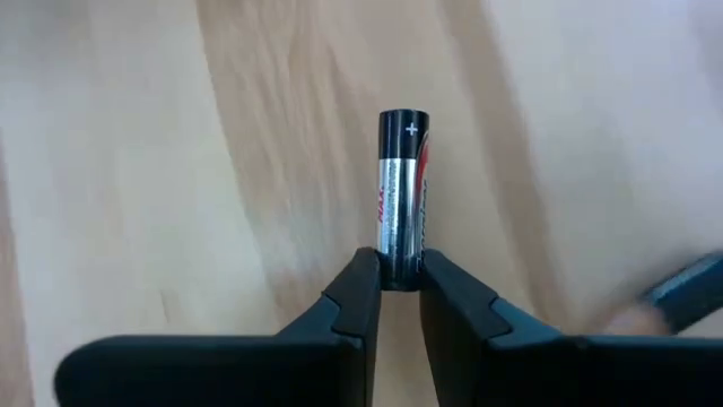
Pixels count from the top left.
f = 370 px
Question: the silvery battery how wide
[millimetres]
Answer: About 12 mm

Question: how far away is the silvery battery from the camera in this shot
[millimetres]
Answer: About 99 mm

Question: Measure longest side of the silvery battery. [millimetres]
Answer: About 49 mm

